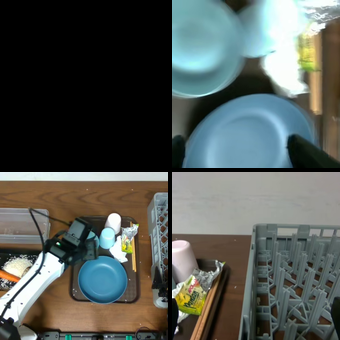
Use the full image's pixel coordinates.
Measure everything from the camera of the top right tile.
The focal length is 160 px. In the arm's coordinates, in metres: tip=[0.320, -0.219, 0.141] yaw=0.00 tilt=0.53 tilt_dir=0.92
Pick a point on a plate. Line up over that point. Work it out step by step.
Plate: at (245, 130)
Where the gripper would land: (203, 105)
Error right in the picture ≈ 0.067 m
Error up in the picture ≈ -0.043 m
Picture right, in the arm's axes = (cos(yaw), sin(yaw)) = (cos(0.00), sin(0.00)) = (1.000, 0.000)
Picture up, in the arm's axes = (-sin(yaw), cos(yaw)) = (0.000, 1.000)
Move = error right × picture right + error up × picture up = 0.067 × (1.000, 0.000) + (-0.043) × (0.000, 1.000) = (0.067, -0.043) m
Target = tip + move = (0.320, -0.219) + (0.067, -0.043) = (0.387, -0.262) m
Distance to move = √(0.067² + (-0.043)²) = 0.080 m
Already lined up (within 0.02 m)? 0.080 ≥ 0.02, so no
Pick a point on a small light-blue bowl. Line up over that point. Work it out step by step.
Small light-blue bowl: at (190, 53)
Where the gripper would land: (203, 105)
Error right in the picture ≈ -0.019 m
Error up in the picture ≈ 0.076 m
Picture right, in the arm's axes = (cos(yaw), sin(yaw)) = (cos(0.00), sin(0.00)) = (1.000, 0.000)
Picture up, in the arm's axes = (-sin(yaw), cos(yaw)) = (0.000, 1.000)
Move = error right × picture right + error up × picture up = -0.019 × (1.000, 0.000) + 0.076 × (0.000, 1.000) = (-0.019, 0.076) m
Target = tip + move = (0.320, -0.219) + (-0.019, 0.076) = (0.301, -0.143) m
Distance to move = √((-0.019)² + 0.076²) = 0.078 m
Already lined up (within 0.02 m)? 0.078 ≥ 0.02, so no
